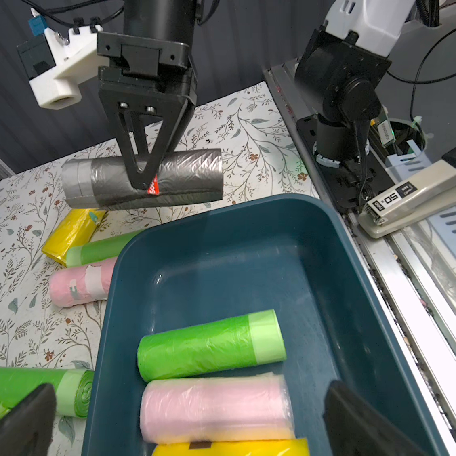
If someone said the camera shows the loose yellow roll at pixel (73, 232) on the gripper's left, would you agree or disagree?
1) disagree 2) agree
2

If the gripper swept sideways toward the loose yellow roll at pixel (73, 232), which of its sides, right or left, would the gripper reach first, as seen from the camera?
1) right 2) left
1

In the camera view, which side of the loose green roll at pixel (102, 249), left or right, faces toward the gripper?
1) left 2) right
2

